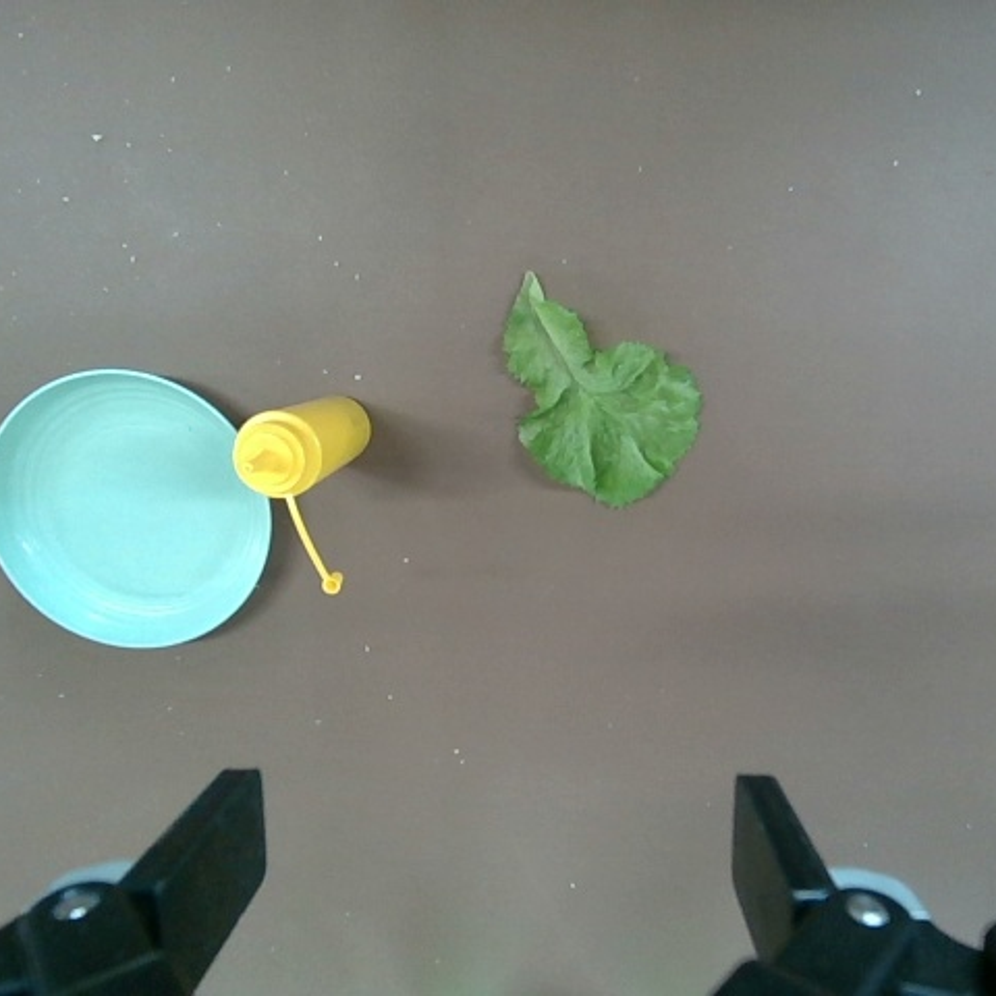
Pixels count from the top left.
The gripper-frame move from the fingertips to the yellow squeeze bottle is 5.1 in to the left, 2.3 in up and 10.5 in forward.
